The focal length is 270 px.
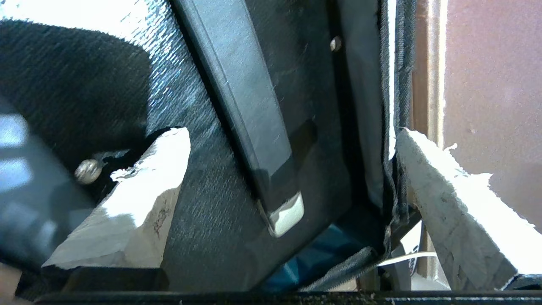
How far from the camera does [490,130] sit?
37.1cm

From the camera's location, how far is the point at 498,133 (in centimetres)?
36.5

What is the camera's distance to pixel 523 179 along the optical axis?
368 mm

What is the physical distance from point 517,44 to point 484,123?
106 mm

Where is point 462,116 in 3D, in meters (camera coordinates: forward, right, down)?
(0.389, 0.274, -0.055)

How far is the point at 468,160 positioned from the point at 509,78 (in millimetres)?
135

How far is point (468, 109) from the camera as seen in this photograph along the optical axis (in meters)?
0.379

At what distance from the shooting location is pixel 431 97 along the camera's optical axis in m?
0.406

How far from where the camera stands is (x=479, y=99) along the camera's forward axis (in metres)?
0.364

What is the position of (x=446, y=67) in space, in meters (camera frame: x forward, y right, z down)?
(0.372, 0.241, -0.121)

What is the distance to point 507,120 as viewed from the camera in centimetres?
35.0

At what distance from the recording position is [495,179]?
0.395 m

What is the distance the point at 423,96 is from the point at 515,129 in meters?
0.119

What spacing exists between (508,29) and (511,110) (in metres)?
0.099

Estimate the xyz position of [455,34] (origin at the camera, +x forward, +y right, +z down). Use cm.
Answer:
(34.7, 23.6, -15.5)

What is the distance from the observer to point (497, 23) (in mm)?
312
